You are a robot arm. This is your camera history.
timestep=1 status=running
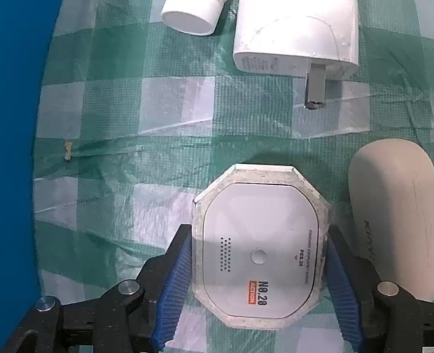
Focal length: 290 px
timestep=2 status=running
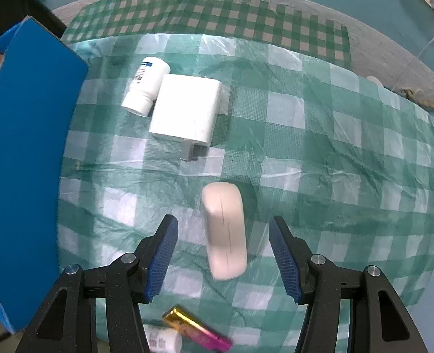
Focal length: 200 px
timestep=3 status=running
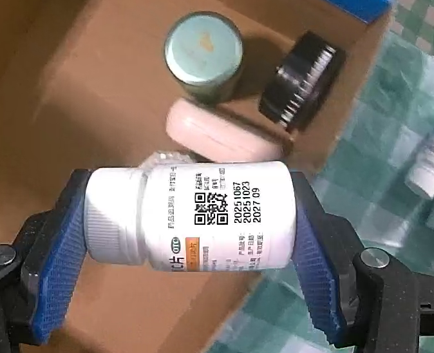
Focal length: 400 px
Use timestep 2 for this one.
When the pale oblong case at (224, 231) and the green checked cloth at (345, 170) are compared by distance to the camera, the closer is the pale oblong case.
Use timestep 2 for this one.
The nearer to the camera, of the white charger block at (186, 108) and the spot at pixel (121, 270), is the spot at pixel (121, 270).
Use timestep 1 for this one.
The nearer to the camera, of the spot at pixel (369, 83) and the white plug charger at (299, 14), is the white plug charger at (299, 14).
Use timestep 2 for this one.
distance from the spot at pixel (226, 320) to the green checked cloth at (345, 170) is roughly 18.3 cm
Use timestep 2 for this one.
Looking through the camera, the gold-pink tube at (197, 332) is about 15.5 cm away.
